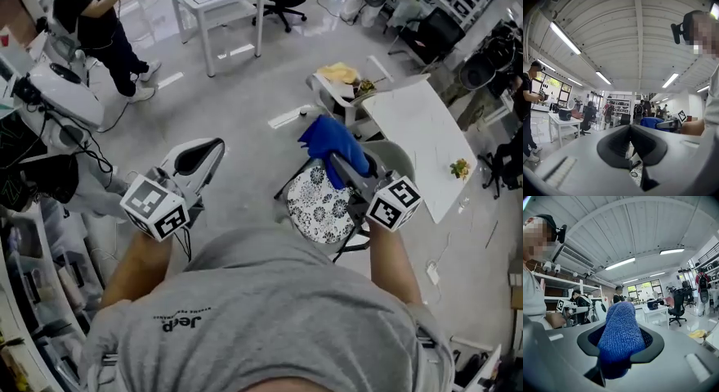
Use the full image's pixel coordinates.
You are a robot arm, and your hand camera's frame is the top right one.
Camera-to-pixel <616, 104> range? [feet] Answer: 12.9
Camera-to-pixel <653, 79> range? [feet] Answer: 8.7
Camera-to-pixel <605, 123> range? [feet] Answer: 8.7
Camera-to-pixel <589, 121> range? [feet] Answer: 6.1
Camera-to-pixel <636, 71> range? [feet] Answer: 7.8
